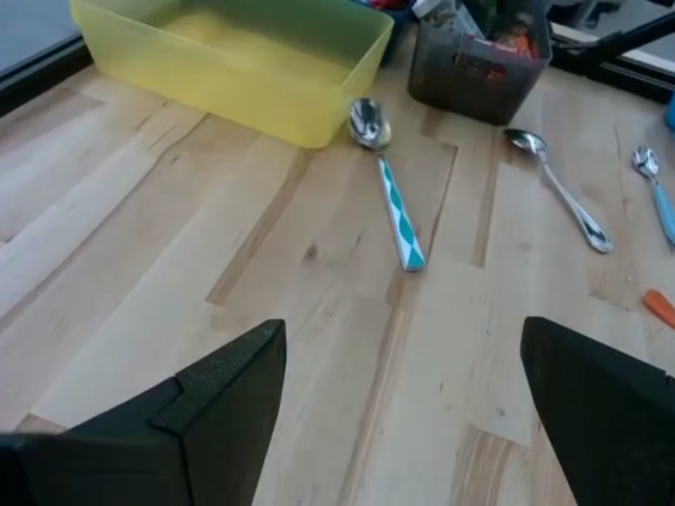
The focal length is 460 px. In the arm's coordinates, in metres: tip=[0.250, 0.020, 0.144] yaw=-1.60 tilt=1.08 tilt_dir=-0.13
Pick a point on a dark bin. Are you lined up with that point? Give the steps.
Dark bin: pixel (471, 79)
Going straight down, the gripper lands at: (325, 501)
Offset right in the picture ≈ 0.122 m
Offset up in the picture ≈ 0.391 m
Picture right, in the arm's axes = (cos(yaw), sin(yaw)) = (cos(-1.60), sin(-1.60)) = (-0.029, -1.000)
Picture up, in the arm's axes = (-sin(yaw), cos(yaw)) = (1.000, -0.029)
Move = offset right × picture right + offset up × picture up = 0.122 × (-0.029, -1.000) + 0.391 × (1.000, -0.029) = (0.387, -0.133) m
Goal = tip + move = (0.250, 0.020) + (0.387, -0.133) = (0.637, -0.113) m
Length of the move = √(0.387² + (-0.133)²) = 0.409 m
Lined up (within 0.02 m)? 0.409 ≥ 0.02, so no
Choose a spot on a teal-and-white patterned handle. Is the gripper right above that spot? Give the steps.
Teal-and-white patterned handle: pixel (407, 239)
Going straight down, the gripper lands at: (325, 501)
Offset right in the picture ≈ 0.050 m
Offset up in the picture ≈ 0.182 m
Picture right, in the arm's axes = (cos(yaw), sin(yaw)) = (cos(-1.60), sin(-1.60)) = (-0.029, -1.000)
Picture up, in the arm's axes = (-sin(yaw), cos(yaw)) = (1.000, -0.029)
Move = offset right × picture right + offset up × picture up = 0.050 × (-0.029, -1.000) + 0.182 × (1.000, -0.029) = (0.181, -0.055) m
Goal = tip + move = (0.250, 0.020) + (0.181, -0.055) = (0.431, -0.035) m
Length of the move = √(0.181² + (-0.055)²) = 0.189 m
Lined up (within 0.02 m)? 0.189 ≥ 0.02, so no
